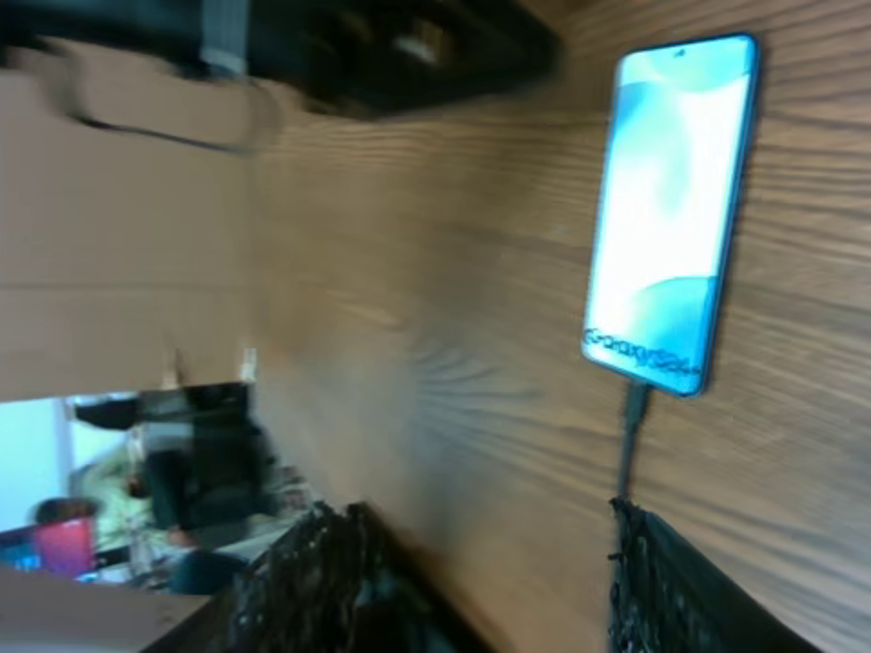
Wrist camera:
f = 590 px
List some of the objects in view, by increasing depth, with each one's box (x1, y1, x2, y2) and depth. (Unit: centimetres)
1. blue smartphone: [582, 34, 760, 395], 26.6 cm
2. black charging cable: [617, 381, 653, 501], 30.0 cm
3. black charging cable: [29, 38, 279, 156], 69.0 cm

